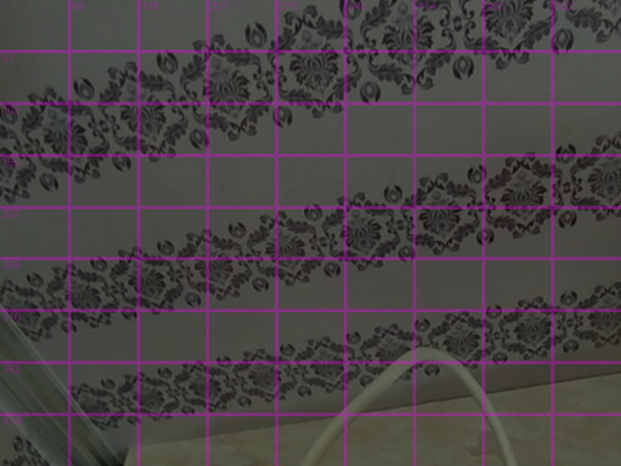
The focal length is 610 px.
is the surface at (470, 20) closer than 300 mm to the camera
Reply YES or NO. NO.
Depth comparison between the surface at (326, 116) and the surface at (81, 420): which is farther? The surface at (81, 420).
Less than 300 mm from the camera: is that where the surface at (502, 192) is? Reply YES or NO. NO.
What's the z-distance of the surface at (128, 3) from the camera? 374 mm.
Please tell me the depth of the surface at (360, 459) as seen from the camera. 537 mm.
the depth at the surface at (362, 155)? 430 mm.
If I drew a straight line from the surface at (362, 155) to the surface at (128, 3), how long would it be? 178 mm.
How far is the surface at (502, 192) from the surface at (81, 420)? 450 mm.
